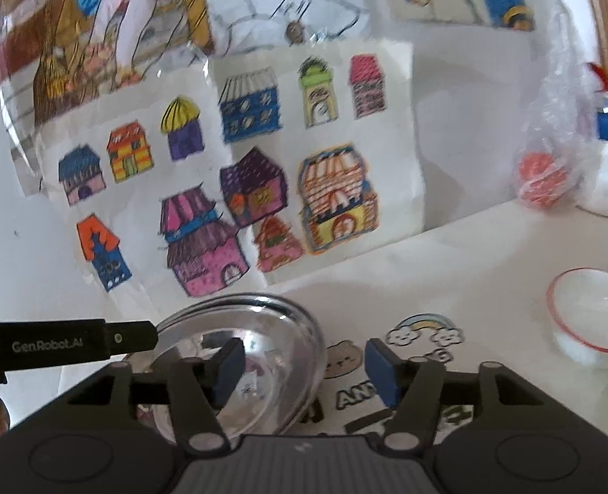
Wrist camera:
[request] In the actual world, the steel bowl located at column 265, row 348 is how far from the orange ball located at column 540, row 172, in millimeters? Digits only.
[reply] 375
[request] In the actual world, the point at column 416, row 198 is how far from the point at column 67, row 138, in millimeters? Digits only.
[reply] 371
[request] In the actual world, the point at column 470, row 118 is how far from the point at column 169, row 161, in millimeters? Digits only.
[reply] 341
[request] In the actual world, the point at column 55, row 284 is how far from the point at column 468, row 76, in millimeters? Digits only.
[reply] 530
[request] Give me the range from the camera to the orange ball located at column 540, row 172. Report lengths in millimeters. Digits only.
[reply] 329
